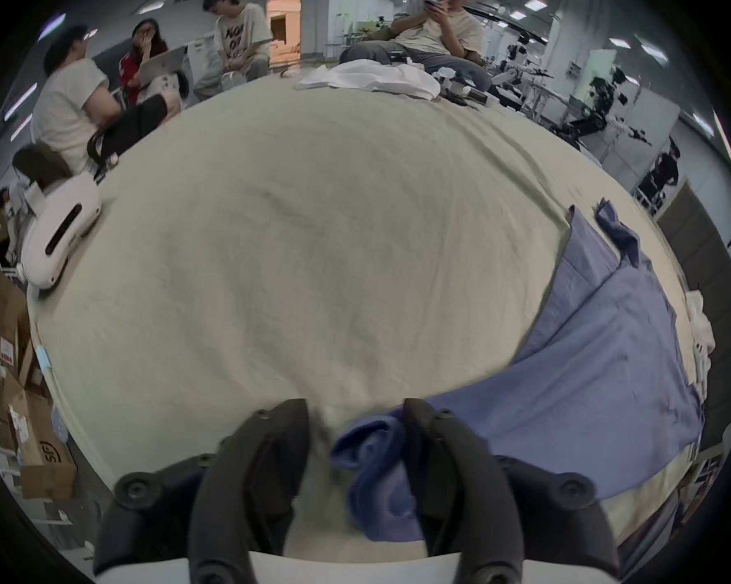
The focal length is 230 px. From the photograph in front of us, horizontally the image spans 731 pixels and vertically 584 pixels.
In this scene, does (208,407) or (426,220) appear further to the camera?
(426,220)

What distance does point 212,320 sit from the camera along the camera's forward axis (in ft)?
0.396

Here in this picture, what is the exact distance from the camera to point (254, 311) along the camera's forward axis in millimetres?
126

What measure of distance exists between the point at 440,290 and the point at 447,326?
0.082 feet

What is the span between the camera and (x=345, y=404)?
0.108 m

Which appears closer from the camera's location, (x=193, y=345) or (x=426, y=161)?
(x=193, y=345)

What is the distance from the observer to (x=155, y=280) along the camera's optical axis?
129mm

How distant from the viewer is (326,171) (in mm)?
199

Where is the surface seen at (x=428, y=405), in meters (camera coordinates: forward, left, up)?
(0.104, -0.031, -0.056)

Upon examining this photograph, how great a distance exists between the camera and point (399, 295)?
14.0cm

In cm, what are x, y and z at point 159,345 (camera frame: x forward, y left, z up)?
(10.7, 13.2, -3.3)

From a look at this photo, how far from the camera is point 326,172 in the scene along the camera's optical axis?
0.649 ft

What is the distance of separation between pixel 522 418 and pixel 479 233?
15.0 centimetres

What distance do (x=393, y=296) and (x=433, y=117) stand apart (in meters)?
0.366

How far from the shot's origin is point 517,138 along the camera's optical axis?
14.09 inches

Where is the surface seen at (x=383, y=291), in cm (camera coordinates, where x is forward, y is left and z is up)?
(14.0, -1.1, 0.0)

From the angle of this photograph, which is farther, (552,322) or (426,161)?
(426,161)

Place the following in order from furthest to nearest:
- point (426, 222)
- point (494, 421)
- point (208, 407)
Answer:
point (426, 222) → point (494, 421) → point (208, 407)

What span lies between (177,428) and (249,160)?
25.4 cm

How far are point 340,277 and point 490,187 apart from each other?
0.653 feet

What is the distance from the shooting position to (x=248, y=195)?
0.176 metres

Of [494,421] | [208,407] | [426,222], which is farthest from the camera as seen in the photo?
[426,222]

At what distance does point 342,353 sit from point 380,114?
361 millimetres
